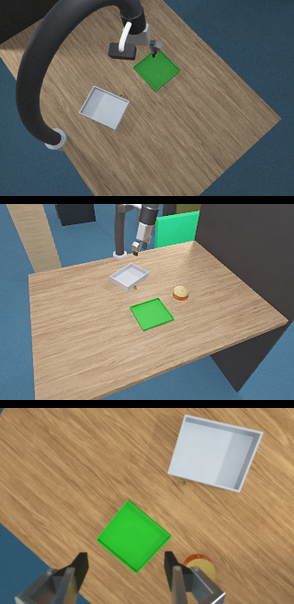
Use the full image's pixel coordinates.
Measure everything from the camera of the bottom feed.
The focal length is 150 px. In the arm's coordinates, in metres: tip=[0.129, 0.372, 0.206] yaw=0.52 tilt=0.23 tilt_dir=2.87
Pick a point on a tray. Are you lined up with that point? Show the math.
Tray: pixel (133, 537)
Spot straight below the gripper: (149, 508)
Offset right in the image ≈ -0.045 m
Offset up in the image ≈ -0.087 m
Image right, in the arm's axes = (cos(yaw), sin(yaw)) = (cos(0.52), sin(0.52)) = (0.868, 0.497)
Image up, in the arm's axes = (-sin(yaw), cos(yaw)) = (-0.497, 0.868)
Move = offset right · image right + offset up · image up = -0.045 · (0.868, 0.497) + (-0.087) · (-0.497, 0.868) = (0.004, -0.098) m
Target = tip + move = (0.129, 0.372) + (0.004, -0.098) = (0.133, 0.274) m
Length of the move = √(0.004² + (-0.098)²) = 0.098 m
Lined up (within 0.02 m)? 0.098 ≥ 0.02, so no
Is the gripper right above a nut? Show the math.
Nut: pixel (185, 482)
Spot straight below the gripper: (149, 508)
Offset right in the image ≈ 0.097 m
Offset up in the image ≈ 0.072 m
Image right, in the arm's axes = (cos(yaw), sin(yaw)) = (cos(0.52), sin(0.52)) = (0.868, 0.497)
Image up, in the arm's axes = (-sin(yaw), cos(yaw)) = (-0.497, 0.868)
Move = offset right · image right + offset up · image up = 0.097 · (0.868, 0.497) + 0.072 · (-0.497, 0.868) = (0.048, 0.111) m
Target = tip + move = (0.129, 0.372) + (0.048, 0.111) = (0.177, 0.483) m
Length of the move = √(0.048² + 0.111²) = 0.121 m
Lined up (within 0.02 m)? 0.121 ≥ 0.02, so no
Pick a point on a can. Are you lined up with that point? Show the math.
Can: pixel (202, 564)
Spot straight below the gripper: (149, 508)
Offset right in the image ≈ 0.146 m
Offset up in the image ≈ -0.143 m
Image right, in the arm's axes = (cos(yaw), sin(yaw)) = (cos(0.52), sin(0.52)) = (0.868, 0.497)
Image up, in the arm's axes = (-sin(yaw), cos(yaw)) = (-0.497, 0.868)
Move = offset right · image right + offset up · image up = 0.146 · (0.868, 0.497) + (-0.143) · (-0.497, 0.868) = (0.198, -0.052) m
Target = tip + move = (0.129, 0.372) + (0.198, -0.052) = (0.327, 0.320) m
Length of the move = √(0.198² + (-0.052)²) = 0.205 m
Lined up (within 0.02 m)? 0.205 ≥ 0.02, so no
